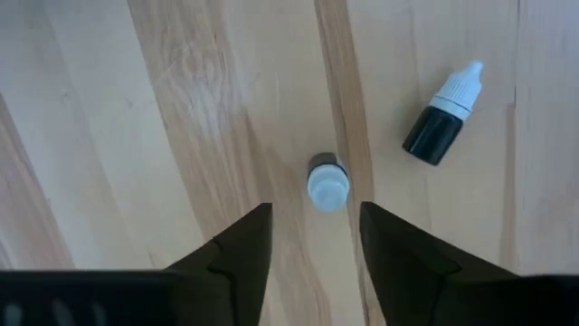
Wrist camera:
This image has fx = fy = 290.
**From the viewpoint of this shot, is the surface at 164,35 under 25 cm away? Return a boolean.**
true

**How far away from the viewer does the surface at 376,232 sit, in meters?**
~0.088 m

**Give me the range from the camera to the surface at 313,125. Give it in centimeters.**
~15.2 cm

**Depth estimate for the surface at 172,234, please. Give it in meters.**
~0.174 m

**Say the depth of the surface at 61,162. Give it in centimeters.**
~16.8 cm

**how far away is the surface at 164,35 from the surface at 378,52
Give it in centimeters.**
~10.7 cm

